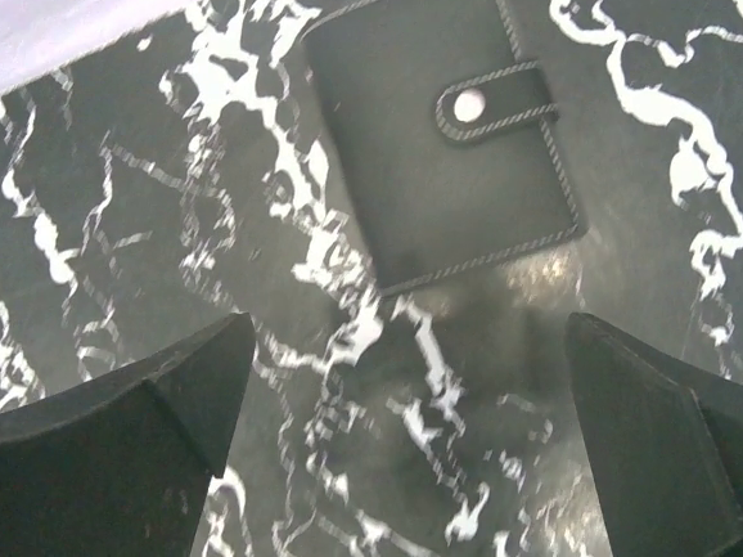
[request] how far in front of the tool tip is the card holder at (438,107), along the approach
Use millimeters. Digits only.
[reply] 98
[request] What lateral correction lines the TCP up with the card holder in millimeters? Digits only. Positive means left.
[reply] -12
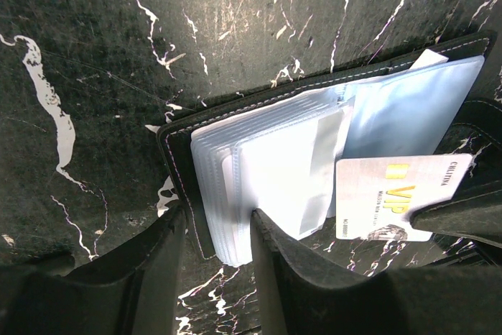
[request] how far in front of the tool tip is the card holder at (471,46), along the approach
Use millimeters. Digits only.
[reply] 51
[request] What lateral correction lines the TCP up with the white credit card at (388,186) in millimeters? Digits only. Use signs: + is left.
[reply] -87
